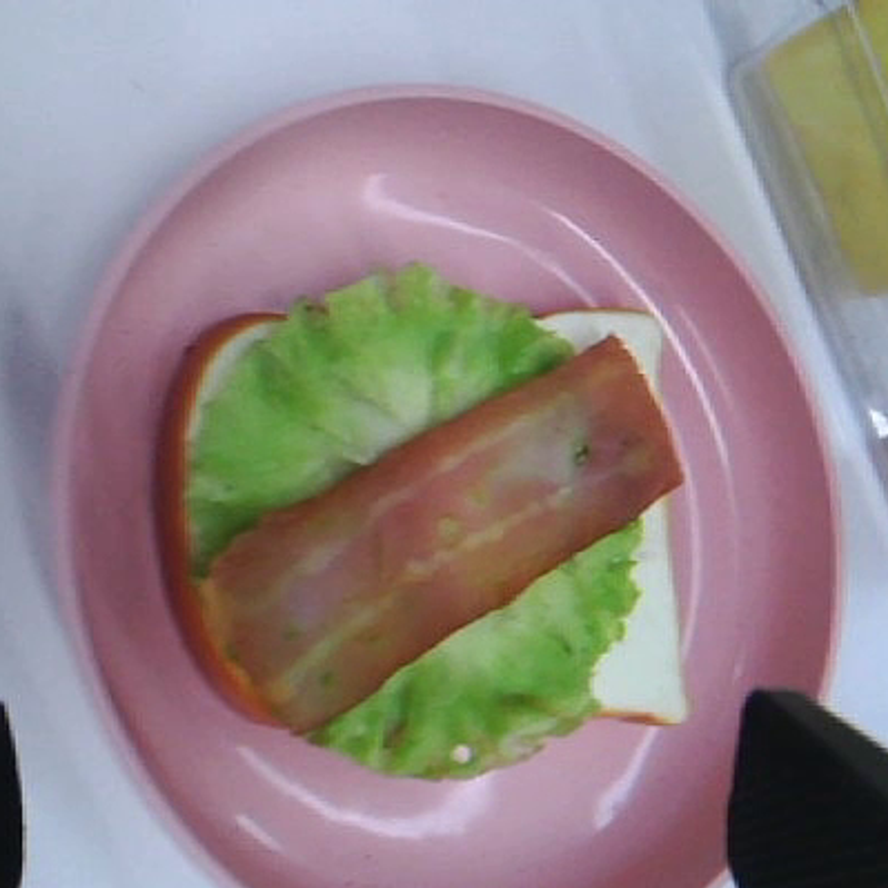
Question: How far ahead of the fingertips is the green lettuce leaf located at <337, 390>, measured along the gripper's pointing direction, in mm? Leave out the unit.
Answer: 138

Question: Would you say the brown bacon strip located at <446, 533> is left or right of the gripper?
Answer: right

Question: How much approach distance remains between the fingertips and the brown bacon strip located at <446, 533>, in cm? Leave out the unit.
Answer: 13

